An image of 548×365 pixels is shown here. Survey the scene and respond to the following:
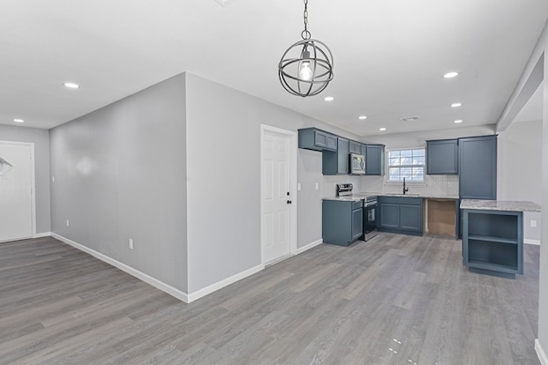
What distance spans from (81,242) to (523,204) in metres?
7.34

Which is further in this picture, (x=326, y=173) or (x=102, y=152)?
(x=326, y=173)

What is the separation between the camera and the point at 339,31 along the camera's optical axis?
2.16 m

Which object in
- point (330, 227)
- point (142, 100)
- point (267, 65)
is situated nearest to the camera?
point (267, 65)

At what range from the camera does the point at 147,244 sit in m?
3.47

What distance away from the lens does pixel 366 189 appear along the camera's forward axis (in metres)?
7.48

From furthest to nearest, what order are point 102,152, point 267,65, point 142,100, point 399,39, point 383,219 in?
point 383,219
point 102,152
point 142,100
point 267,65
point 399,39

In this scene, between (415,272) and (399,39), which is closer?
(399,39)

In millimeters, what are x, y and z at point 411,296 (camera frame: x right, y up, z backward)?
(1555, -1291, -3046)

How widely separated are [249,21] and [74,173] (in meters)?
4.93

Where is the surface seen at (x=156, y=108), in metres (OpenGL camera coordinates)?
(-1.44, 0.90, -3.31)

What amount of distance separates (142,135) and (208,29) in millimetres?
1925

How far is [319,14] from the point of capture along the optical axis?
6.33 ft

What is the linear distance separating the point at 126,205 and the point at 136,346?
213cm

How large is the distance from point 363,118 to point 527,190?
3.64 meters

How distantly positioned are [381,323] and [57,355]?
272cm

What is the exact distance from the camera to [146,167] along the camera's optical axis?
136 inches

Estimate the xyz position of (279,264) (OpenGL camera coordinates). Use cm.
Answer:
(8, -127, -415)

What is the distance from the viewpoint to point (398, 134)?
7.04 m

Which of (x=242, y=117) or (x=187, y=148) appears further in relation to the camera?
(x=242, y=117)

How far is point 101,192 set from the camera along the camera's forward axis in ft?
14.3

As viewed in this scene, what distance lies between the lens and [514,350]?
2093mm

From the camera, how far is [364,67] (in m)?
2.87
